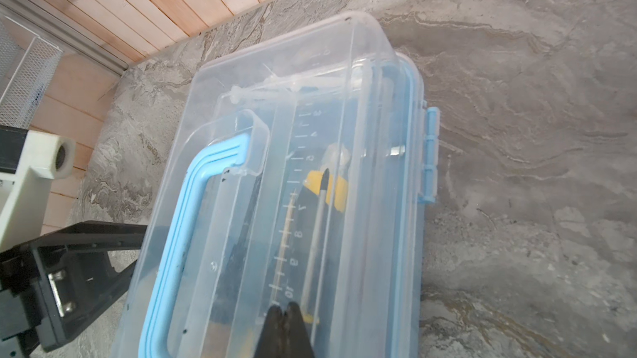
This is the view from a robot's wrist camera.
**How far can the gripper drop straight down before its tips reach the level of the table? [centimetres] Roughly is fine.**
The tips are 14cm up.

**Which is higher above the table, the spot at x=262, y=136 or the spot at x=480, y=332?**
The spot at x=262, y=136 is higher.

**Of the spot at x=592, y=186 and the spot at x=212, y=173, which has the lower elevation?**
It's the spot at x=592, y=186.

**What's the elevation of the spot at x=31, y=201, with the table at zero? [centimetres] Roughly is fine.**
Its height is 17cm.

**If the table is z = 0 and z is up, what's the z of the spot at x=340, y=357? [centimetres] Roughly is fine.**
Its height is 12cm.

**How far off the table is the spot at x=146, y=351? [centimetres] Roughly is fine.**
Its height is 12cm.

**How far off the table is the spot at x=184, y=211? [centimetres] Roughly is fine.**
Its height is 12cm.

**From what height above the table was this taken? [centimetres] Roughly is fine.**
The camera is at 22cm.

